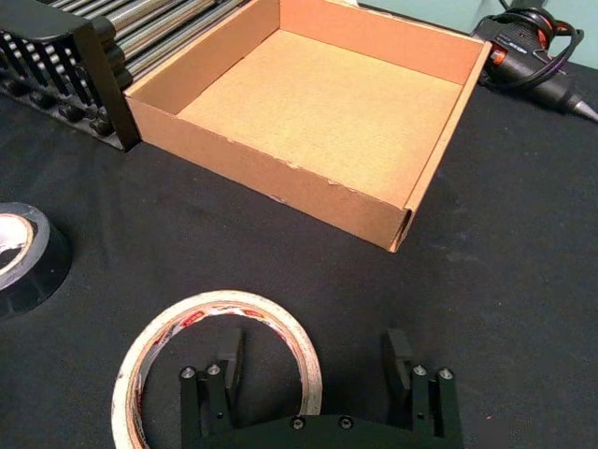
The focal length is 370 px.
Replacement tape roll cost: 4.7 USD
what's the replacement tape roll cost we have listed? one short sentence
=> The replacement tape roll costs 4.7 USD.
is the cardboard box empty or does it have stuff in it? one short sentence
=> The cardboard box is empty.
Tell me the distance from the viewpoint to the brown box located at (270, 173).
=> About 21.9 centimetres from the camera.
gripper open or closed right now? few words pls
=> Open, fingers apart
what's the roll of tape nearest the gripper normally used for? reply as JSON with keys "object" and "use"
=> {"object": "roll of tape", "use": "sticking or sealing things together"}
